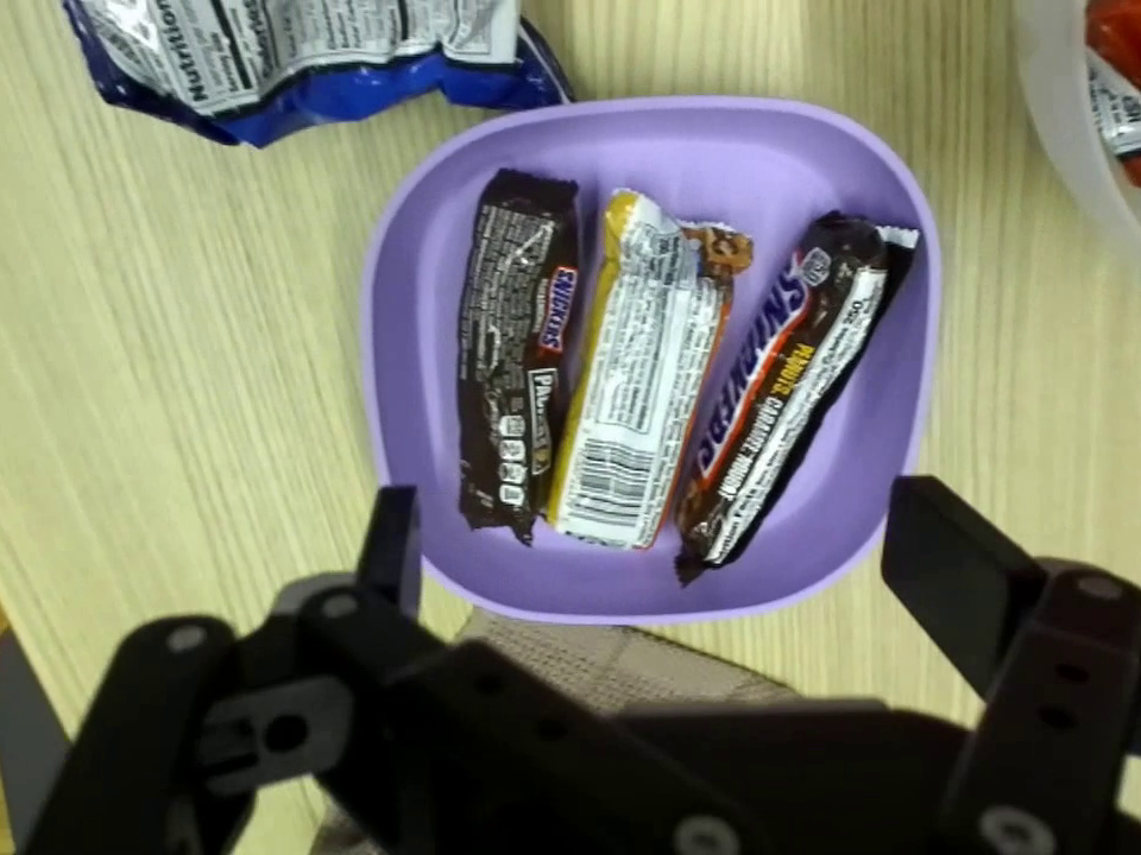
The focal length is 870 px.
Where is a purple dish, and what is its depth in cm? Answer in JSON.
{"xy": [579, 581], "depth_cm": 33.6}
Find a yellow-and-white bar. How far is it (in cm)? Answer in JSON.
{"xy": [643, 381], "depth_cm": 28.5}
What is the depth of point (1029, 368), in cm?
31.3
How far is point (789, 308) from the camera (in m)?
0.28
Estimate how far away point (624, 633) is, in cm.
35.6
